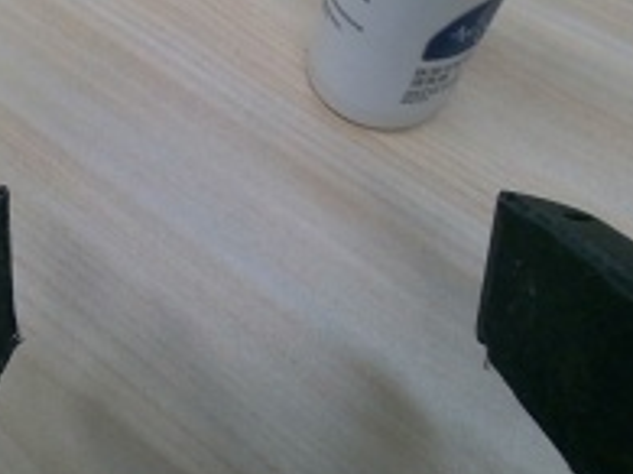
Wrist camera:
| range to the spot at [572, 147] | 159 millimetres |
| range to the spot at [219, 420] | 118 millimetres |
| d(the spot at [433, 199], the spot at [572, 147]) | 35 millimetres |
| measured depth of the spot at [206, 8] | 158 millimetres |
| the spot at [79, 73] depth | 143 millimetres |
| closer one (the spot at [433, 199], the spot at [404, 459]) | the spot at [404, 459] |
| depth at the spot at [277, 254] | 134 millimetres |
